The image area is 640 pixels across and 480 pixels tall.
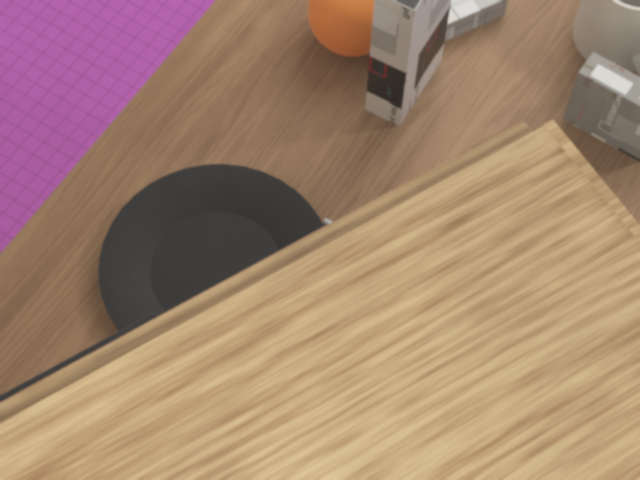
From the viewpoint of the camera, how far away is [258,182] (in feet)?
3.764

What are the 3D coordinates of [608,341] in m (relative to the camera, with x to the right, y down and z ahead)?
(0.125, 0.044, 0.568)

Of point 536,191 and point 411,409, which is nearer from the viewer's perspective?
point 411,409

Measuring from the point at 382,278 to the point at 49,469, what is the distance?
164 mm

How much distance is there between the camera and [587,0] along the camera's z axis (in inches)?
46.55

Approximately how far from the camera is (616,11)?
115.1 cm

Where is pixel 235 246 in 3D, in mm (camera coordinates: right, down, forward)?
(-73, 6, 1128)

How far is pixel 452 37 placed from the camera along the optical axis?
4.055 ft

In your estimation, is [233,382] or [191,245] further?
[191,245]

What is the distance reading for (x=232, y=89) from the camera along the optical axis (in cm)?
120.7

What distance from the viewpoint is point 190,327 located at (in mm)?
567

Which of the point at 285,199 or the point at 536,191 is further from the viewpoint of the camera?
the point at 285,199

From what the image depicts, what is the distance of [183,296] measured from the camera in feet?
3.627

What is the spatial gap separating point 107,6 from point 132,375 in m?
1.578

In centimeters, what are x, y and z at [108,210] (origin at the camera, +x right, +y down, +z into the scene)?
(-18.5, -2.6, 114.7)

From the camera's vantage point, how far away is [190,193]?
3.752 feet

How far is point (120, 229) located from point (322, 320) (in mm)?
581

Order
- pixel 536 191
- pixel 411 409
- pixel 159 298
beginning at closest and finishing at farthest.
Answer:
pixel 411 409
pixel 536 191
pixel 159 298

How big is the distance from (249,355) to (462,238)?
0.111 metres

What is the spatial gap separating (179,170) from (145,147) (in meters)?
0.048

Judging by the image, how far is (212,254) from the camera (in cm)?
112.4

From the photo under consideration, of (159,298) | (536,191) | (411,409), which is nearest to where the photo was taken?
(411,409)

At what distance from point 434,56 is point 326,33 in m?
0.100
